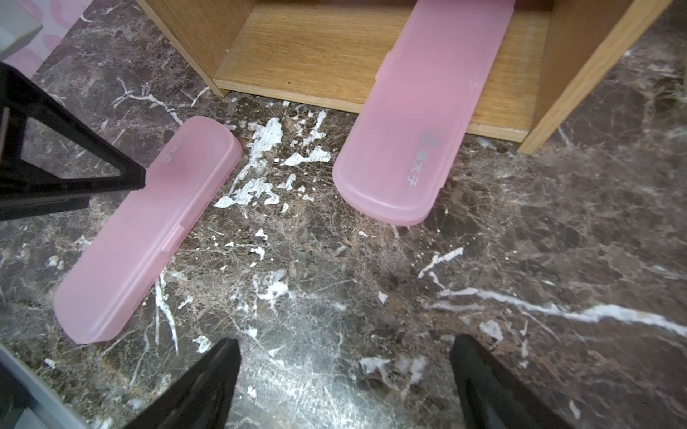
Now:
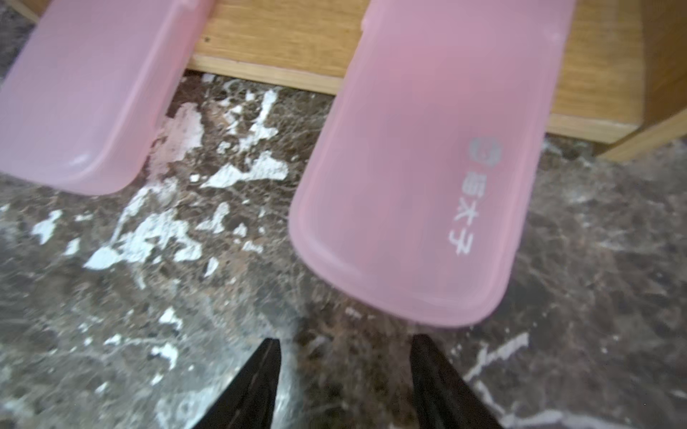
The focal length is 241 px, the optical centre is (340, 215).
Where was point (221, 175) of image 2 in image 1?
[292, 159]
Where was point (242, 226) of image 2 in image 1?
[302, 187]
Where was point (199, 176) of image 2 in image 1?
[279, 159]
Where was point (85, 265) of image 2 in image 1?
[214, 205]
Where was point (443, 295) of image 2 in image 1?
[403, 205]
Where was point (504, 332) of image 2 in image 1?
[449, 246]
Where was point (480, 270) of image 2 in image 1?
[421, 194]
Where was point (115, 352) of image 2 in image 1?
[230, 250]
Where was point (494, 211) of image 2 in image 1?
[432, 168]
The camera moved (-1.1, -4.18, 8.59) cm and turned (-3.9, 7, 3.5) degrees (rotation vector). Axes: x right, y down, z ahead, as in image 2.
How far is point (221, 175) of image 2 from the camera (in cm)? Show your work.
Same point in image 1: (292, 159)
Lens distortion: small
Corrected for the turn = (292, 159) rotated by (3.9, -7, -3.5) degrees = (255, 143)
Parallax in x = 255 - 221 = 34 px
Pixels from centre = 255 - 340 = -85 px
Depth = (focal length × move right - pixels from centre × move ahead) / parallax = (241 × (-1.1) - (-85) × 8.59) / 34 = (-265.1 - (-730.15)) / 34 = 465.05 / 34 = 13.7 cm
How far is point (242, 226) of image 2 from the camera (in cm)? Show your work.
Same point in image 1: (302, 187)
Lens distortion: small
Corrected for the turn = (302, 187) rotated by (3.9, -7, -3.5) degrees = (268, 173)
Parallax in y = 173 - 226 = -53 px
Pixels from centre = 173 - 215 = -42 px
Depth = (focal length × move down - pixels from centre × move ahead) / parallax = (241 × (-4.18) - (-42) × 8.59) / (-53) = (-1007.38 - (-360.78)) / (-53) = -646.6 / (-53) = 12.2 cm
